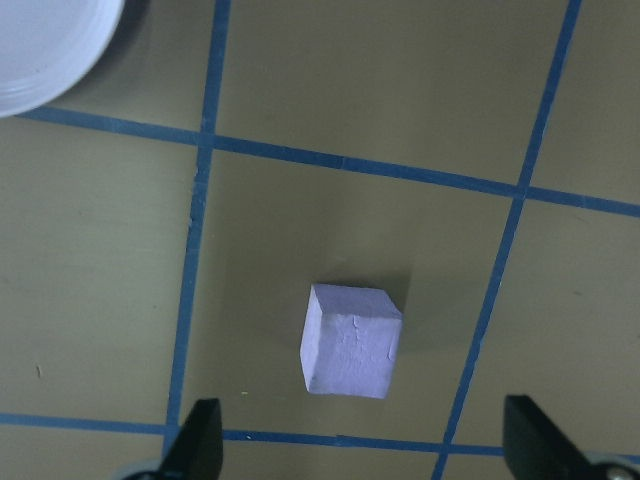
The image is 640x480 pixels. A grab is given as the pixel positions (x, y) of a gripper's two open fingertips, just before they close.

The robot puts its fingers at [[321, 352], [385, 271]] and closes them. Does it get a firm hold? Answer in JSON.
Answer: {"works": false, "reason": "finger_hits_object"}

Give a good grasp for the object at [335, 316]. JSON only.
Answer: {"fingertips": [[291, 327], [402, 348]]}

